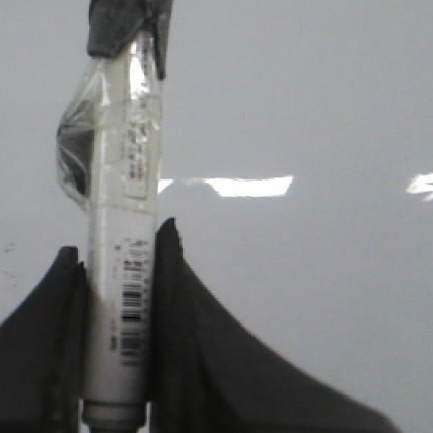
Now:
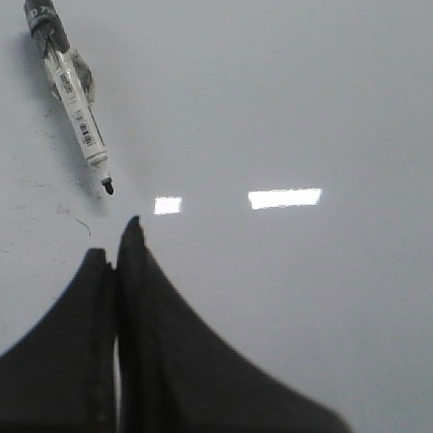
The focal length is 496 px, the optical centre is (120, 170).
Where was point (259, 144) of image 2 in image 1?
[244, 294]
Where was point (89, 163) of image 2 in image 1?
hidden
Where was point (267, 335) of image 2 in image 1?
out of view
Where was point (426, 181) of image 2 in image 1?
[416, 340]
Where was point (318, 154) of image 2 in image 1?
[307, 307]
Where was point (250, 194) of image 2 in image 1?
hidden
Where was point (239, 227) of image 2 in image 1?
hidden
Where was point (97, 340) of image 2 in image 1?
on the gripper
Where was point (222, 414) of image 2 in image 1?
on the gripper
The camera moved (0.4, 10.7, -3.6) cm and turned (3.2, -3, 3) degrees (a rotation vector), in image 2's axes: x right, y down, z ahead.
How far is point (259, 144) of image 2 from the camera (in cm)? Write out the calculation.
Match in image 1: (244, 294)
Lens distortion: small
Without the rotation = (244, 294) rotated by (-3.2, 3, -3) degrees = (281, 318)
Shift in y = 318 − 144 = 174 px
Pixels from centre = 318 − 170 = 148 px
Depth = (focal length × move down − pixels from centre × move ahead) ÷ shift = (496 × 10.7 − 148 × (-3.6)) ÷ 174 = (5307.2 − (-532.8)) ÷ 174 = 5840 ÷ 174 = 33.6 cm
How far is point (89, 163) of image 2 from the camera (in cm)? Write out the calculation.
Match in image 1: hidden, so can't triangulate
Estimated depth ≈ 32.6 cm
